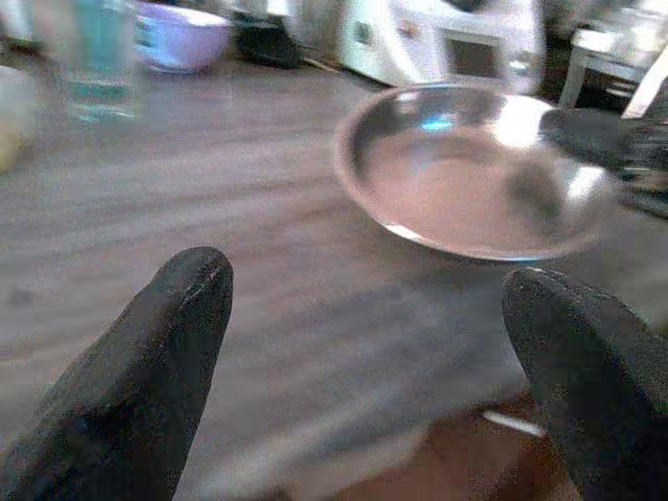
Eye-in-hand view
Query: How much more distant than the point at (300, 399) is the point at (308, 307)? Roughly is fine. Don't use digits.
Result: Four centimetres.
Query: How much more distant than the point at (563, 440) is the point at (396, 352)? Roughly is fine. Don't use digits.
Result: Ten centimetres.
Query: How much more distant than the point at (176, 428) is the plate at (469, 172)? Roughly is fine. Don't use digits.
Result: Twenty-one centimetres.
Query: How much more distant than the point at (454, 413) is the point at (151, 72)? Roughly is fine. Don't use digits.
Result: Twenty-eight centimetres.
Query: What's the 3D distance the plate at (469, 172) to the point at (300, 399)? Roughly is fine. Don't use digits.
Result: Nineteen centimetres.
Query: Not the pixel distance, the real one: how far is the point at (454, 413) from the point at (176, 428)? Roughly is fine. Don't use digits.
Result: Twelve centimetres.
